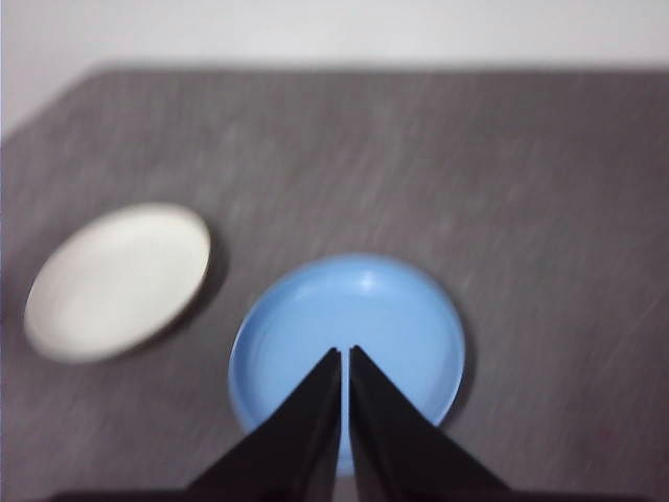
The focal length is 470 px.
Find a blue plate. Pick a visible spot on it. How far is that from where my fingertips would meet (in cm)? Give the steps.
Where the fingertips would meet: pixel (346, 362), depth ≈ 12.3 cm
Blue plate: pixel (377, 303), depth ≈ 44.7 cm
Ahead = object depth - fingertip depth = 44.7 - 12.3 = 32.4 cm
Right of the fingertips ≈ 3.2 cm
Down from the fingertips ≈ 2.2 cm
Straight-line distance = √(ahead² + right² + down²) = √(32.4² + 3.2² + 2.2²) = 32.6 cm
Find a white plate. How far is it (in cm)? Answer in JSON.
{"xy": [123, 276], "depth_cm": 53.1}
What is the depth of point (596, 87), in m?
0.614
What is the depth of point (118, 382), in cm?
44.7
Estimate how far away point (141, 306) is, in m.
0.494
